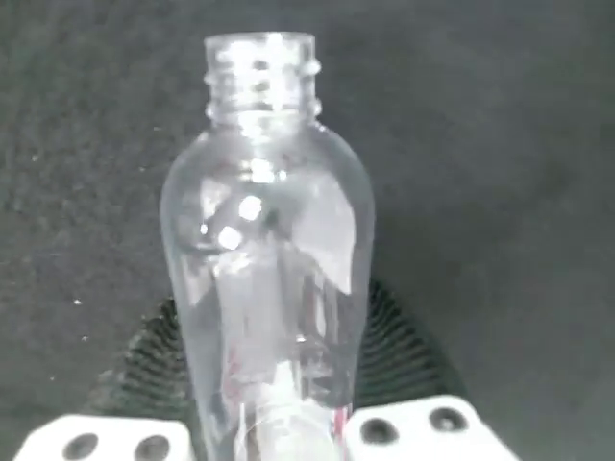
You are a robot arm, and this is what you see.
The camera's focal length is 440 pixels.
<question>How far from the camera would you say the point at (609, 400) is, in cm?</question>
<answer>Depth: 17.6 cm.</answer>
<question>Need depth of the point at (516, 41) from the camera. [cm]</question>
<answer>Close to 12.5 cm.</answer>
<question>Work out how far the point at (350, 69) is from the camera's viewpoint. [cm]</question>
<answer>Depth: 12.7 cm.</answer>
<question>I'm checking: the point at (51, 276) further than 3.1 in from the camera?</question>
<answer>yes</answer>
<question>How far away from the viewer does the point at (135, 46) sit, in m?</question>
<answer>It's about 0.121 m away.</answer>
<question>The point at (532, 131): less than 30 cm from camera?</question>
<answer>yes</answer>
